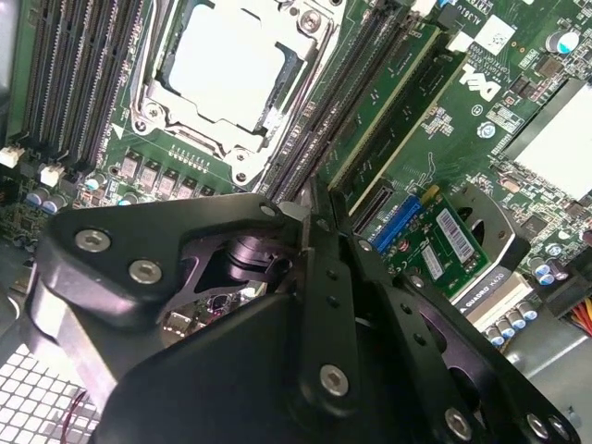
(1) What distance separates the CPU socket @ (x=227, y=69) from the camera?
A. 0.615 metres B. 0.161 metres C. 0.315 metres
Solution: B.
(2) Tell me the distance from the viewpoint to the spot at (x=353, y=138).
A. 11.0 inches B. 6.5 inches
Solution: B.
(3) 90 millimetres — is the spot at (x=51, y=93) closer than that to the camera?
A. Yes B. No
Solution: B.
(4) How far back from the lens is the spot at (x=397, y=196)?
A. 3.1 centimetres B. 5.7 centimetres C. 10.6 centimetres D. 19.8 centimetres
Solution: D.
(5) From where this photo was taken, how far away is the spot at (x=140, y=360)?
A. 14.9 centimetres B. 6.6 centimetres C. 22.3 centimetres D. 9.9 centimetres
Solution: B.
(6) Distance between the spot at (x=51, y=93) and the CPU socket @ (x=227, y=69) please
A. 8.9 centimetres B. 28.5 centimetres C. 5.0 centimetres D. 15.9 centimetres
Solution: A.
